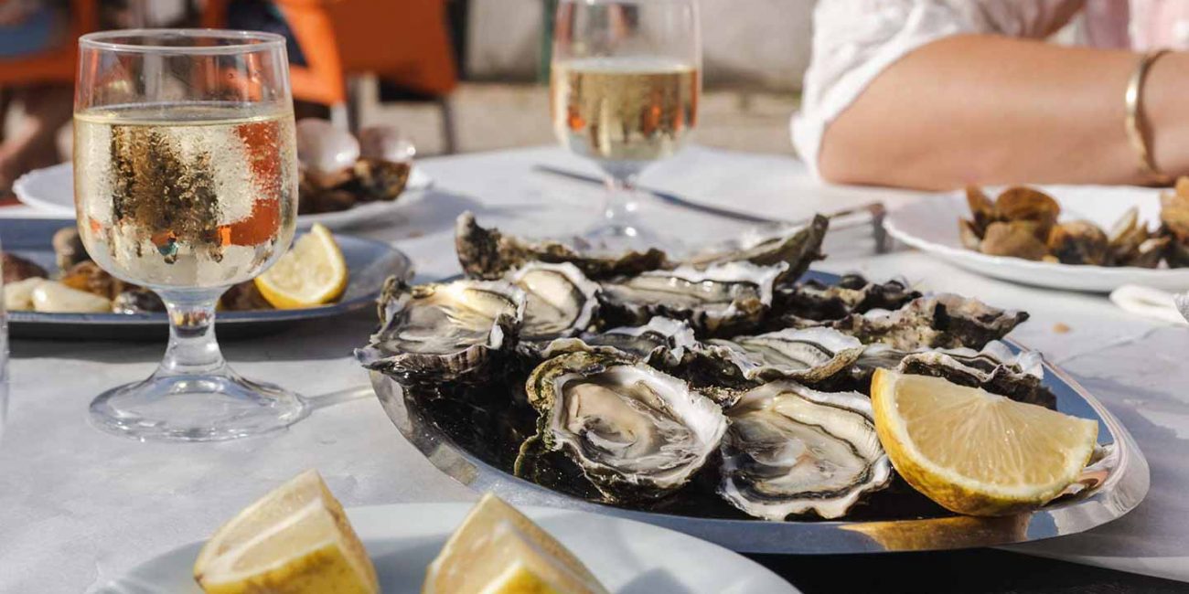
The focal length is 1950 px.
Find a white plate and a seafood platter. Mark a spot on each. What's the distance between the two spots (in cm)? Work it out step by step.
White plate: pixel (62, 198), depth ≈ 110.4 cm
Seafood platter: pixel (730, 397), depth ≈ 64.7 cm
Gap in the image plane ≈ 35.8 cm
Depth gap = 110.4 − 64.7 = 45.7 cm
Straight-line distance = √(gap in the image plane² + depth gap²) = √(35.8² + 45.7²) = 58.1 cm
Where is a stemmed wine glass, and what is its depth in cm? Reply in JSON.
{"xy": [188, 208], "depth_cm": 72.1}
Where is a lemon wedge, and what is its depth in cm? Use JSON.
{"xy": [976, 443], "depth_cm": 60.3}
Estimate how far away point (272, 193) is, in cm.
74.0
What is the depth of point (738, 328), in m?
0.73
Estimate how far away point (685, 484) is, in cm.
59.7
